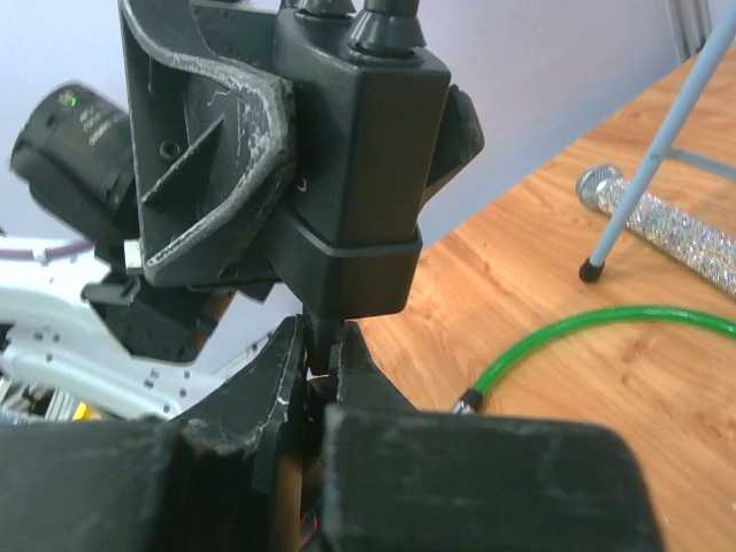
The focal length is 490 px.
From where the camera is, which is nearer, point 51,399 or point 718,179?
point 718,179

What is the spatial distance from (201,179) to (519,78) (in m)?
0.68

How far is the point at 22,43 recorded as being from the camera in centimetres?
50.6

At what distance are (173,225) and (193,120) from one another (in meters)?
0.03

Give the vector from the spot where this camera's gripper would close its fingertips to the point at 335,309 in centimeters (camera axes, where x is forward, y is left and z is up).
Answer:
(-5.7, -1.0, 1.1)

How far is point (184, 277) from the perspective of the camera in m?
0.12

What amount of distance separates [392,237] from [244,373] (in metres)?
0.04

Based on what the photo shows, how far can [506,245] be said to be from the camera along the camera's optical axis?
2.067 feet

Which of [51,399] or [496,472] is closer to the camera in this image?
[496,472]

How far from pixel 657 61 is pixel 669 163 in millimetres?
266

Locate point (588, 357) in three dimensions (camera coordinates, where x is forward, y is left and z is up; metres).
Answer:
(0.462, -0.199, -0.074)

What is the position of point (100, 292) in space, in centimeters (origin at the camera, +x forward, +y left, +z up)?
(27.6, 15.6, -1.0)

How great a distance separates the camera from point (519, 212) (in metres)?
0.67

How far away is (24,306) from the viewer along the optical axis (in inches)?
12.66

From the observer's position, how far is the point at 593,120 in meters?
0.76

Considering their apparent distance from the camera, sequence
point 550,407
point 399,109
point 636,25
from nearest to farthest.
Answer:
point 399,109
point 550,407
point 636,25

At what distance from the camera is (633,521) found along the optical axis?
31 mm

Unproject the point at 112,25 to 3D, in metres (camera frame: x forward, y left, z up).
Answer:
(0.526, 0.286, 0.279)

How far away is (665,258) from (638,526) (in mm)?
538

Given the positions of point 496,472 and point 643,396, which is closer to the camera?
point 496,472

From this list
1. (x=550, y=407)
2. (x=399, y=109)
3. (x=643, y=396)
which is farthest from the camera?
(x=550, y=407)

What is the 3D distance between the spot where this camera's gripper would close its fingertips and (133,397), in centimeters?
32.4

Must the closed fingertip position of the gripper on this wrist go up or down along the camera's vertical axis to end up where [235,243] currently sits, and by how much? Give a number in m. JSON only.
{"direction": "up", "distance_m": 0.024}

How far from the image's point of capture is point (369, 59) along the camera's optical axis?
0.238ft

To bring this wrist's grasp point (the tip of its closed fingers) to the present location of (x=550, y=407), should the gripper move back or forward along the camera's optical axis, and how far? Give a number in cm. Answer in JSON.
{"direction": "forward", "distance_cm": 29.5}

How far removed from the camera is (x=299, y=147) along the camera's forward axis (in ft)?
0.28

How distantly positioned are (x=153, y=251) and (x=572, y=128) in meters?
0.75
